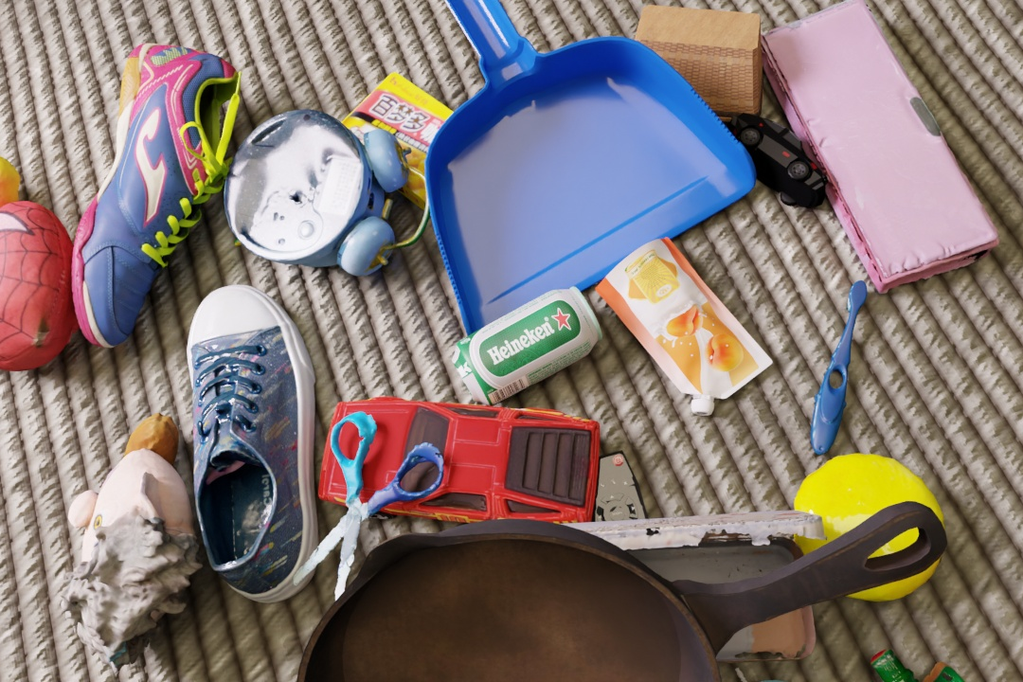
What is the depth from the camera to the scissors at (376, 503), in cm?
55.8
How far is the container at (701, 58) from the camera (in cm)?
67.4
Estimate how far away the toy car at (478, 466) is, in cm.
59.0
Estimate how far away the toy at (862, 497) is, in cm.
55.4
